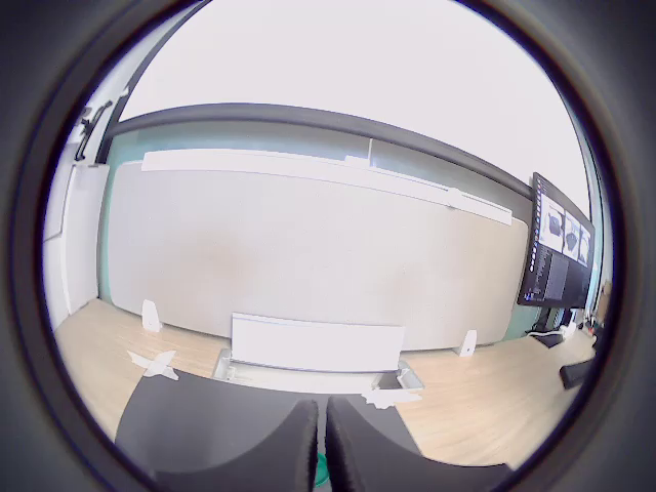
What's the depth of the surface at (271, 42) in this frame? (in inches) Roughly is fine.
roughly 16 inches
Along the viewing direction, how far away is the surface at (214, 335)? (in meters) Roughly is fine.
roughly 0.50 meters
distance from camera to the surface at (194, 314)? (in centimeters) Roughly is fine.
roughly 47 centimeters
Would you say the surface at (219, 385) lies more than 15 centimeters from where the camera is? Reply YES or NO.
YES
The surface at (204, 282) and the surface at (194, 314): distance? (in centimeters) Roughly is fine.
roughly 7 centimeters
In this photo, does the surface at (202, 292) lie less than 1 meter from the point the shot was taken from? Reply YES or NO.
YES
